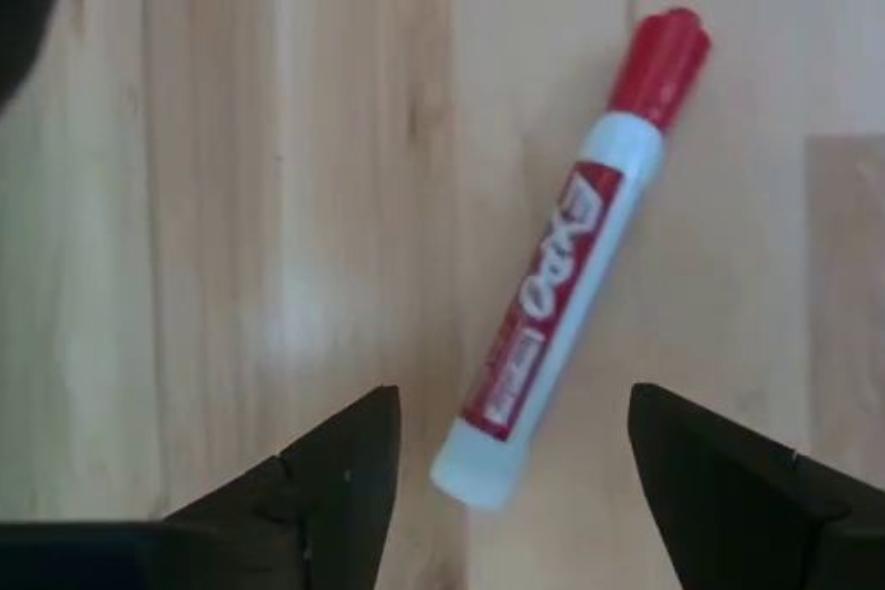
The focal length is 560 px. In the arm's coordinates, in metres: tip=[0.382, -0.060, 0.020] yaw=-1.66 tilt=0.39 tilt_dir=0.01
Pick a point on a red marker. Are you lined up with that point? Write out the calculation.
Red marker: at (483, 456)
Spot straight below the gripper: (517, 402)
Offset right in the image ≈ -0.008 m
Offset up in the image ≈ -0.013 m
Image right, in the arm's axes = (cos(yaw), sin(yaw)) = (cos(-1.66), sin(-1.66)) = (-0.089, -0.996)
Image up, in the arm's axes = (-sin(yaw), cos(yaw)) = (0.996, -0.089)
Move = offset right × image right + offset up × image up = -0.008 × (-0.089, -0.996) + (-0.013) × (0.996, -0.089) = (-0.012, 0.009) m
New position = tip + move = (0.382, -0.060) + (-0.012, 0.009) = (0.370, -0.051) m
Distance to move = √((-0.012)² + 0.009²) = 0.015 m
Lined up (within 0.02 m)? 0.015 < 0.02, so yes
